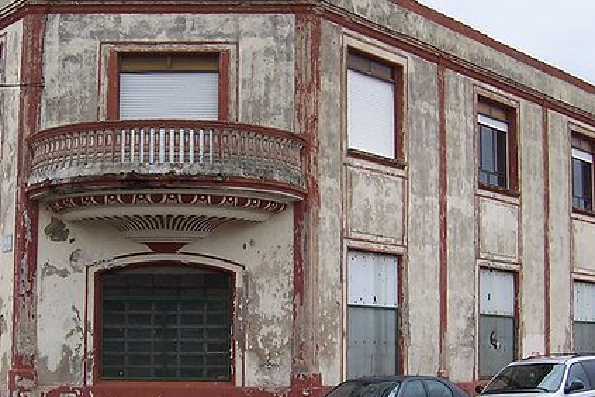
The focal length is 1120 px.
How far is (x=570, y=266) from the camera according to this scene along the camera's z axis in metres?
30.6

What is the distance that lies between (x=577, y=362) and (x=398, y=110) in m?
6.64

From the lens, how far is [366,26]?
23.4 meters

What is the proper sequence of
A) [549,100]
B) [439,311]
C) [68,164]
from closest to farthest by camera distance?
[68,164], [439,311], [549,100]

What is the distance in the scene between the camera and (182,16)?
70.3 feet

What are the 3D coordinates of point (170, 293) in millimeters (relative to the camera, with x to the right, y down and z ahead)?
(-2408, 1806, 21181)

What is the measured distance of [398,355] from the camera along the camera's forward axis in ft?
78.0

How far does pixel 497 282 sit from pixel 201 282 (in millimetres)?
9185

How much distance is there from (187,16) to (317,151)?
11.8 ft

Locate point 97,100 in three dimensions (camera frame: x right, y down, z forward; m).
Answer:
(-3.80, -1.87, 21.21)

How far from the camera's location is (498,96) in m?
27.9

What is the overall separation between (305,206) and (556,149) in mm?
11329

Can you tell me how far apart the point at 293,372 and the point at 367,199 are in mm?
4257

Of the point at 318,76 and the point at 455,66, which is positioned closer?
the point at 318,76

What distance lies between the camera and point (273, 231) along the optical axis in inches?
837

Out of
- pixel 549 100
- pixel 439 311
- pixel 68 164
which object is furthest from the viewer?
pixel 549 100

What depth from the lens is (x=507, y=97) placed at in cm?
2820

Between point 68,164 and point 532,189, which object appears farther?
point 532,189

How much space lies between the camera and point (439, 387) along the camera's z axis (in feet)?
57.6

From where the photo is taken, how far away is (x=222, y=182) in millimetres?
19612

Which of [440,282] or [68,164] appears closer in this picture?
[68,164]

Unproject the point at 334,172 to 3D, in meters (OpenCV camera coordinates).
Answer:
(0.72, -0.51, 22.26)

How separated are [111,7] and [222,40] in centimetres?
221
